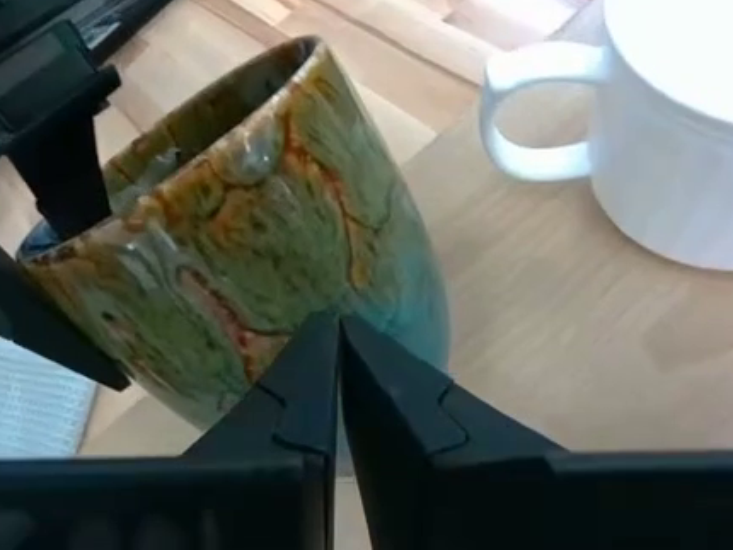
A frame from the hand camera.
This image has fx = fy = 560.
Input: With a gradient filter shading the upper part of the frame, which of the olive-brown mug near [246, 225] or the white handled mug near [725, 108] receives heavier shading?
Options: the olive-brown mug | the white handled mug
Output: the white handled mug
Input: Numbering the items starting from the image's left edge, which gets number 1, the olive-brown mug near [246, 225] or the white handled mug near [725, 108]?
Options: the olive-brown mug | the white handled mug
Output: the olive-brown mug
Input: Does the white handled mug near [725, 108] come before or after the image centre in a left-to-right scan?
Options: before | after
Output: after
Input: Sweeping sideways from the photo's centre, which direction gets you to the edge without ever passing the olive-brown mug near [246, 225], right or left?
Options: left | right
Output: right
